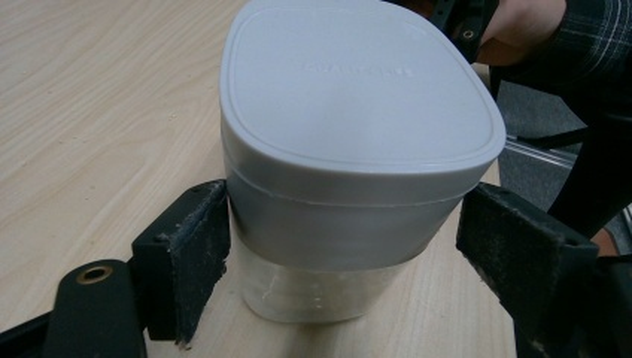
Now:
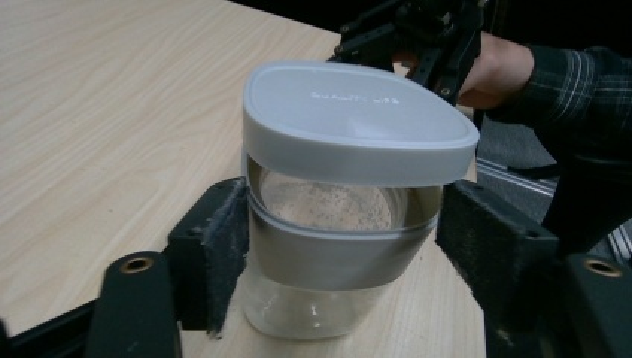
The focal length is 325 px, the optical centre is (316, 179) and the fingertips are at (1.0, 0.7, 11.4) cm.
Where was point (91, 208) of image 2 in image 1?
[71, 184]
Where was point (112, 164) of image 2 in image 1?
[94, 137]
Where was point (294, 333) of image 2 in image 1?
[299, 317]
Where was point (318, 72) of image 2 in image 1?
[317, 14]
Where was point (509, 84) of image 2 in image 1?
[536, 31]
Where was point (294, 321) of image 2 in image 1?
[299, 305]
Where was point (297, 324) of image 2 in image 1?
[302, 308]
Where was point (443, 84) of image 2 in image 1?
[465, 26]
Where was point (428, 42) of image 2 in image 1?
out of view
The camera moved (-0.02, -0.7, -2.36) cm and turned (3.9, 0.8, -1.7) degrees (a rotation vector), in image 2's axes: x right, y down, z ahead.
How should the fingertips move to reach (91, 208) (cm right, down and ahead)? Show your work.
Same point in image 1: (71, 184)
Lens distortion: small
Without the rotation = (71, 184) rotated by (-3.9, -0.8, 1.7) degrees = (63, 199)
Parallax in x = 63 − 91 = -28 px
Pixels from centre = 63 − 316 = -253 px
Depth = (focal length × move right − pixels from centre × move ahead) / parallax = (325 × (-0.02) − (-253) × (-2.36)) / (-28) = (-6.5 − 597.08) / (-28) = -603.58 / (-28) = 21.6 cm
Right of the camera = (x − centre x) × depth / focal length = (91 − 316) × 21.6 / 325 = -15.0 cm
Down from the camera = (y − centre y) × depth / focal length = (208 − 179) × 21.6 / 325 = 1.9 cm
From the fingertips = (right, down, depth) − fingertips = (-15.0, 1.9, 21.6) − (1.0, 0.7, 11.4) = (-16.0, 1.2, 10.2) cm
If I closed now, would that point be between the fingertips? no
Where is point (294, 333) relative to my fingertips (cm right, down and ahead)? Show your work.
Same point in image 1: (299, 317)
Lens distortion: small
Without the rotation = (299, 317) rotated by (-3.9, -0.8, 1.7) degrees = (289, 343)
Parallax in y = 343 − 333 = 10 px
Pixels from centre = 343 − 179 = 164 px
Depth = (focal length × move down − pixels from centre × move ahead) / parallax = (325 × (-0.7) − 164 × (-2.36)) / 10 = (-227.5 − (-387.04)) / 10 = 159.54 / 10 = 16.0 cm
Right of the camera = (x − centre x) × depth / focal length = (294 − 316) × 16.0 / 325 = -1.1 cm
Down from the camera = (y − centre y) × depth / focal length = (333 − 179) × 16.0 / 325 = 7.6 cm
From the fingertips = (right, down, depth) − fingertips = (-1.1, 7.6, 16.0) − (1.0, 0.7, 11.4) = (-2.1, 6.9, 4.6) cm
If I closed now, would that point be between the fingertips? no
